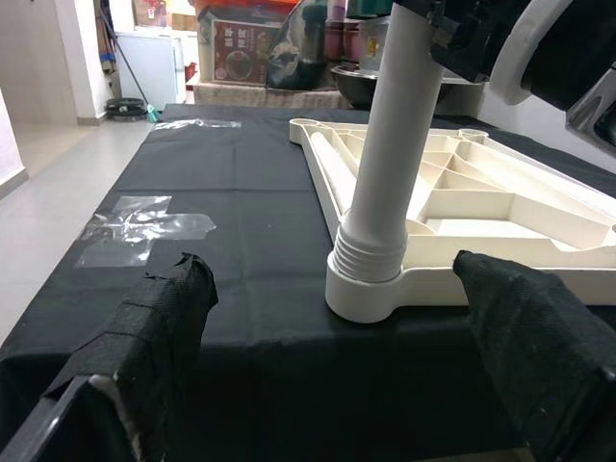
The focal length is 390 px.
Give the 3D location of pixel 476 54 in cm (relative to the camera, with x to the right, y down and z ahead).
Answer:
(7.6, -7.9, 17.7)

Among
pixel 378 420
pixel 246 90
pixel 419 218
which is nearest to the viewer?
pixel 378 420

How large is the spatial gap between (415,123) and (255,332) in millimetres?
179

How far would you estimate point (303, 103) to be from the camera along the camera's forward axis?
1.408 meters

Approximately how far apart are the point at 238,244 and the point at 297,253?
0.061m

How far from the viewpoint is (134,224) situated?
1.330 ft

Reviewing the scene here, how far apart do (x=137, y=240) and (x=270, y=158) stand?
1.014 feet

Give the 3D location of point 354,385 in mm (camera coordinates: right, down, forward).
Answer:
(33, 118, 290)

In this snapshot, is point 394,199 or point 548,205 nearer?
point 394,199

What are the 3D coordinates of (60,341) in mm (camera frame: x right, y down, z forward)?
(-168, 76, 261)

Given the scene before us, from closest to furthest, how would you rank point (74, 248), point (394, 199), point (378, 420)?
point (394, 199)
point (378, 420)
point (74, 248)

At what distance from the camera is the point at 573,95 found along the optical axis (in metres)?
0.155

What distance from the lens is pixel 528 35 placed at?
149mm

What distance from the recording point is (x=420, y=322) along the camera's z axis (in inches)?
11.89

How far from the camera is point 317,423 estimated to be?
11.50 inches

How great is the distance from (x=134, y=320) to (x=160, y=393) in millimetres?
14

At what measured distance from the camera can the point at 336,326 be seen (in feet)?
0.964

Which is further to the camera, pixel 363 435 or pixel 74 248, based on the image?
pixel 74 248

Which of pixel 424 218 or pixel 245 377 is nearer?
pixel 245 377

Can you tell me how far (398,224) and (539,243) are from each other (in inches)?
6.73

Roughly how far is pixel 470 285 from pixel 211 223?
36.1cm

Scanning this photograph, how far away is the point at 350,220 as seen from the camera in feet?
0.894

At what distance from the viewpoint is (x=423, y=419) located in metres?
0.305
